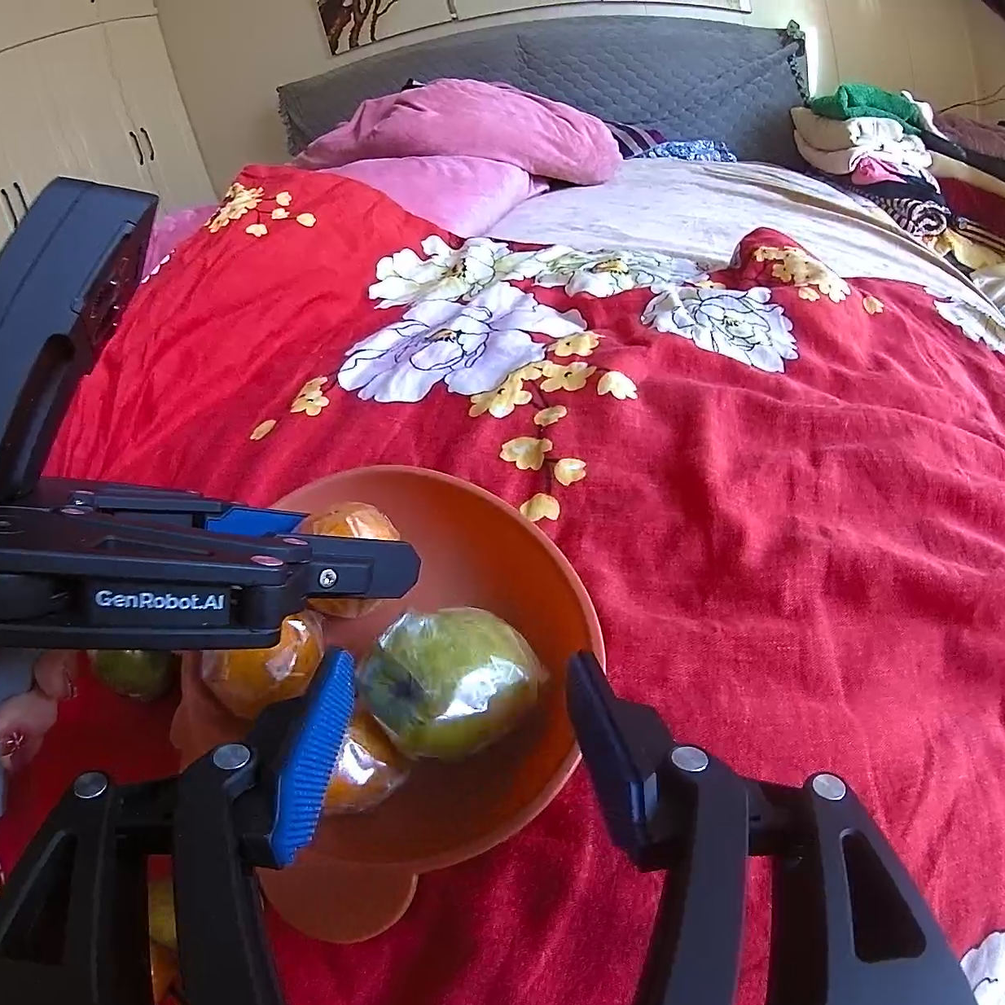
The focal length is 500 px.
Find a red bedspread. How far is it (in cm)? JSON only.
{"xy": [837, 531], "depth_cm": 14.4}
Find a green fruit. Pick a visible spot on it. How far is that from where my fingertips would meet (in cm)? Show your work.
Where the fingertips would meet: at (461, 674), depth ≈ 12.9 cm
Green fruit: at (448, 682), depth ≈ 11.9 cm
Ahead = object depth - fingertip depth = 11.9 - 12.9 = -1.0 cm
Right of the fingertips ≈ -0.3 cm
Down from the fingertips ≈ -0.1 cm
Total distance = √(ahead² + right² + down²) = √((-1.0)² + (-0.3)² + (-0.1)²) = 1.0 cm
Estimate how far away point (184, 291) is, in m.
0.32
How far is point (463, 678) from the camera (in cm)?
12.0
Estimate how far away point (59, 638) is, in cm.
7.1
